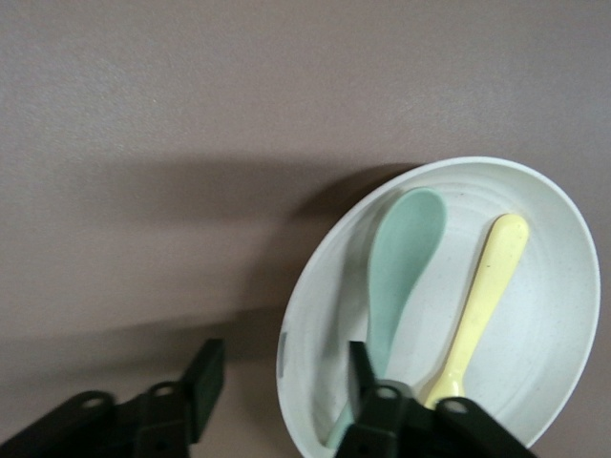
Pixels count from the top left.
[request] What is the current distance between the fingertips and the spoon seen at (x=410, y=229)?
(A) 0.043 m
(B) 0.094 m
[reply] (B) 0.094 m
[request] how far are the fingertips from the plate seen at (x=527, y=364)?
(A) 0.399 m
(B) 0.177 m
(C) 0.266 m
[reply] (B) 0.177 m
